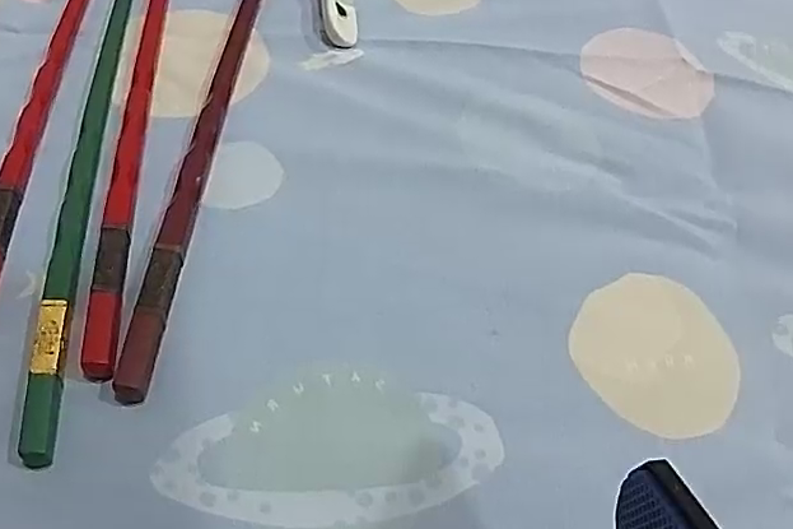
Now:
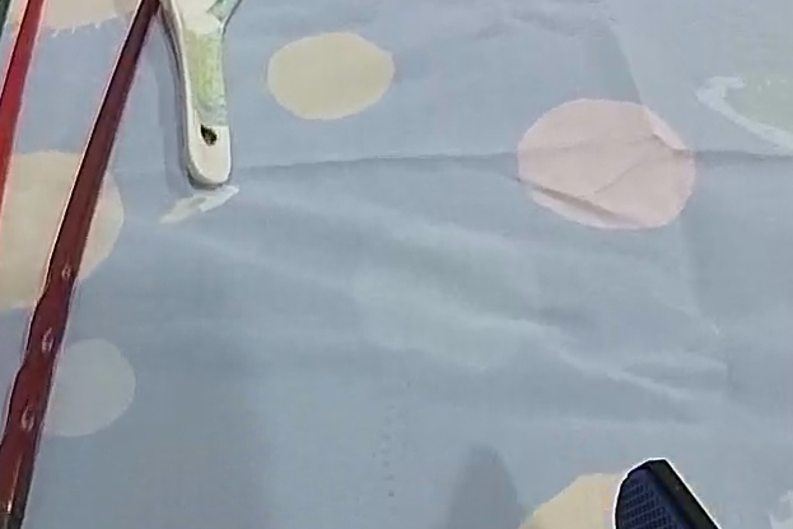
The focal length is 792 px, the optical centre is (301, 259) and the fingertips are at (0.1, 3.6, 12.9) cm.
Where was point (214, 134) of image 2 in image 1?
[345, 11]
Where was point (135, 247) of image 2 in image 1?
[280, 84]
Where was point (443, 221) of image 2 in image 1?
[525, 93]
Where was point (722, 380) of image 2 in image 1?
[733, 230]
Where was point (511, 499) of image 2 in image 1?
[579, 280]
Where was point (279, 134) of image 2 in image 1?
[394, 20]
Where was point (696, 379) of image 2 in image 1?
[714, 225]
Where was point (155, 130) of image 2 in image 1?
[293, 6]
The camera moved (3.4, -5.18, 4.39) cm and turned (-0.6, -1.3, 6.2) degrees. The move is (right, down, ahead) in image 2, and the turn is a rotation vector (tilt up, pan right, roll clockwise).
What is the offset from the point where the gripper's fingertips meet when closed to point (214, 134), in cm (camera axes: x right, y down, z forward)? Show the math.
In image 1: (345, 11)
Lens distortion: small
Corrected for the turn = (345, 11) rotated by (0.6, 1.3, -6.2) degrees = (336, -3)
Disparity in y = -3 - 134 = -137 px
Pixels from centre = -3 - 259 = -262 px
Depth = (focal length * move down - pixels from centre * move ahead) / disparity = (792 * (-5.18) - (-262) * 4.39) / (-137) = (-4102.56 - (-1150.18)) / (-137) = -2952.38 / (-137) = 21.6 cm
Right of the camera = (x - centre x) * depth / focal length = (214 - 301) * 21.6 / 792 = -2.4 cm
Down from the camera = (y - centre y) * depth / focal length = (134 - 259) * 21.6 / 792 = -3.4 cm
From the fingertips = (right, down, depth) - fingertips = (-2.4, -3.4, 21.6) - (0.1, 3.6, 12.9) = (-2.5, -7.0, 8.7) cm
Would the fingertips close on that exact spot? no
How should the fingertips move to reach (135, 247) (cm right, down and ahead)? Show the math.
In image 1: (280, 84)
Lens distortion: small
Corrected for the turn = (280, 84) rotated by (0.6, 1.3, -6.2) degrees = (279, 78)
Disparity in y = 78 - 247 = -169 px
Pixels from centre = 78 - 259 = -181 px
Depth = (focal length * move down - pixels from centre * move ahead) / disparity = (792 * (-5.18) - (-181) * 4.39) / (-169) = (-4102.56 - (-794.59)) / (-169) = -3307.97 / (-169) = 19.6 cm
Right of the camera = (x - centre x) * depth / focal length = (135 - 301) * 19.6 / 792 = -4.1 cm
Down from the camera = (y - centre y) * depth / focal length = (247 - 259) * 19.6 / 792 = -0.3 cm
From the fingertips = (right, down, depth) - fingertips = (-4.1, -0.3, 19.6) - (0.1, 3.6, 12.9) = (-4.2, -3.9, 6.7) cm
Would the fingertips close on that exact spot? no
